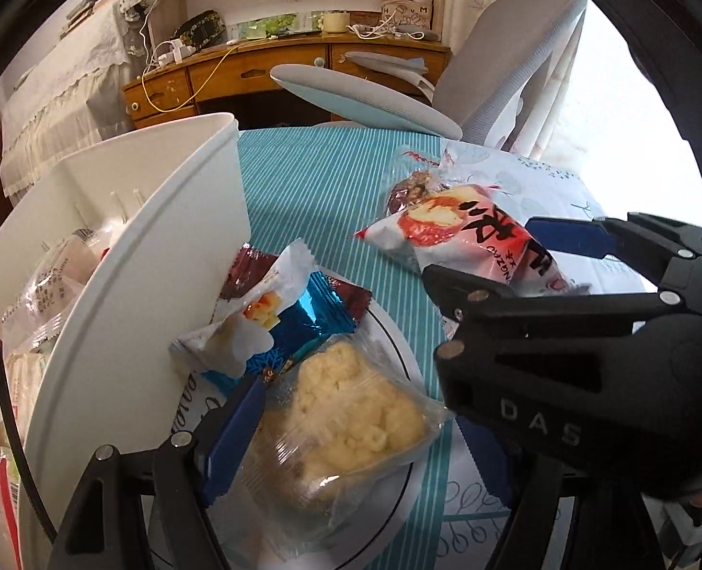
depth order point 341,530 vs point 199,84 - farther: point 199,84
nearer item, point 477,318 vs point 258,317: point 477,318
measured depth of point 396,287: 6.8 inches
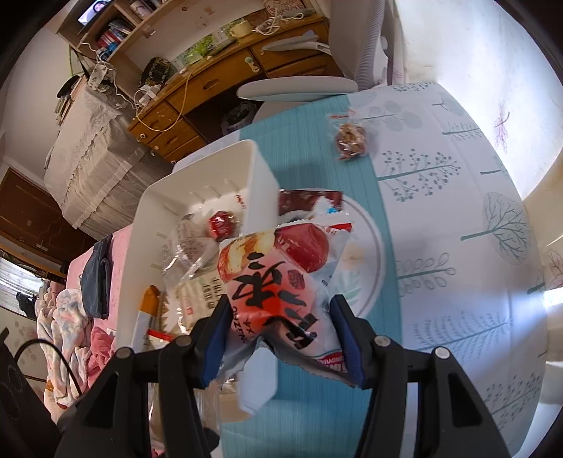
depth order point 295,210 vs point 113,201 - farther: point 113,201
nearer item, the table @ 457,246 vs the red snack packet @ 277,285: the red snack packet
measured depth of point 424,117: 9.7 inches
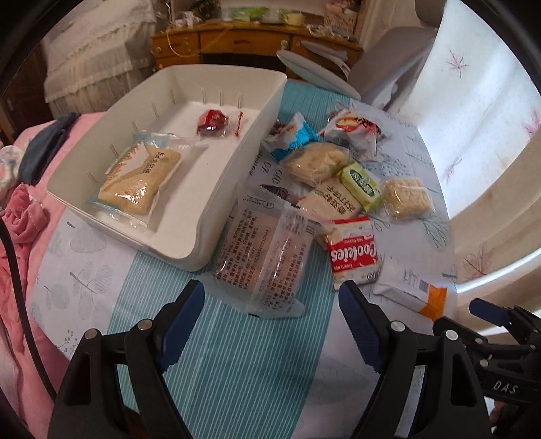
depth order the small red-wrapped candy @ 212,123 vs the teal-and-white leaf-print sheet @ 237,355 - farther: the small red-wrapped candy
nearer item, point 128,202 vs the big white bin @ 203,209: the big white bin @ 203,209
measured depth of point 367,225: 8.9 inches
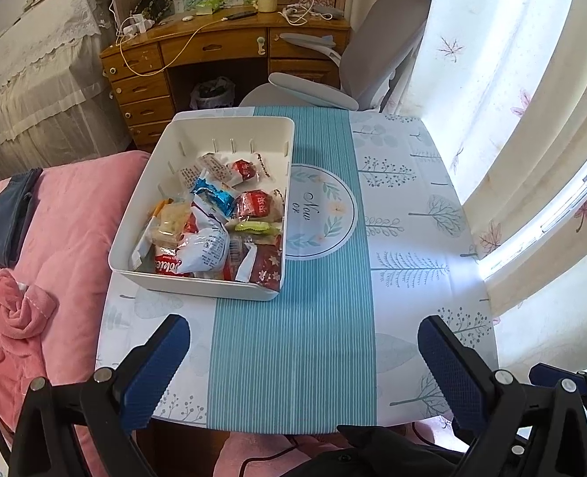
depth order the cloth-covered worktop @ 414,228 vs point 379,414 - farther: the cloth-covered worktop @ 414,228
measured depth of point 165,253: 14.3 inches
